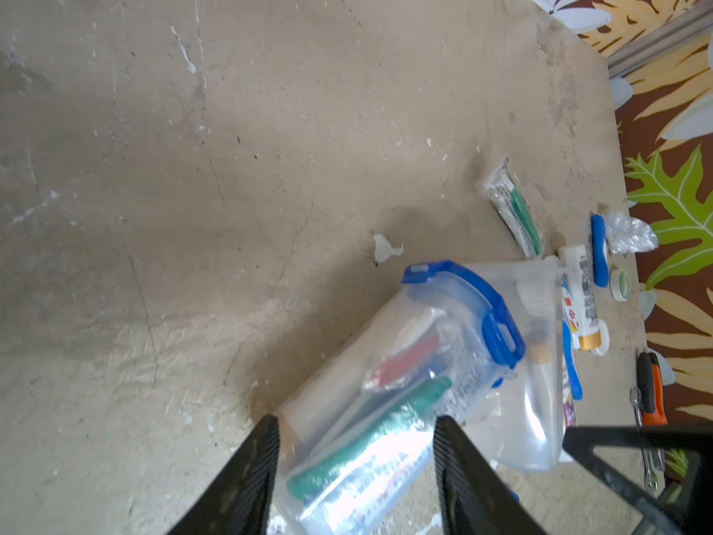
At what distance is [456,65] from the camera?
12.14 inches

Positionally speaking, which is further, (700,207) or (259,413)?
(700,207)

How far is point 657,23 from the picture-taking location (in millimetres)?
505

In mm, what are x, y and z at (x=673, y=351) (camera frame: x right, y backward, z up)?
(572, -532, -142)

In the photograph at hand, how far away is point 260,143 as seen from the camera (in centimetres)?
19.5

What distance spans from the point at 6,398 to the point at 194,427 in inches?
2.97

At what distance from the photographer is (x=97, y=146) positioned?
0.500 feet

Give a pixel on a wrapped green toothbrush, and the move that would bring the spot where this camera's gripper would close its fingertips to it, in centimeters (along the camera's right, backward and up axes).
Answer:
(515, 212), offset (16.1, -20.7, 10.2)

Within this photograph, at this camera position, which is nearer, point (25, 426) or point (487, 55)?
point (25, 426)

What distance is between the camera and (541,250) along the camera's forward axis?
0.337 meters

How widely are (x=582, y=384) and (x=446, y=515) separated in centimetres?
40.7

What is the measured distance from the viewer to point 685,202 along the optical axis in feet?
1.692

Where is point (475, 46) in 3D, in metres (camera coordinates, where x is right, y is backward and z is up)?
(0.133, -0.331, 0.231)

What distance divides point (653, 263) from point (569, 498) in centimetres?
45.4

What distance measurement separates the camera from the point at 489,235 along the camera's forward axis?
0.311 metres

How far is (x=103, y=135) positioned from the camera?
0.154 meters

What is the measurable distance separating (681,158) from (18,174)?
83.3 centimetres

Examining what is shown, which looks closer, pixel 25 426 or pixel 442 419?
pixel 442 419

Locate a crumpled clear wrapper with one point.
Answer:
(629, 232)
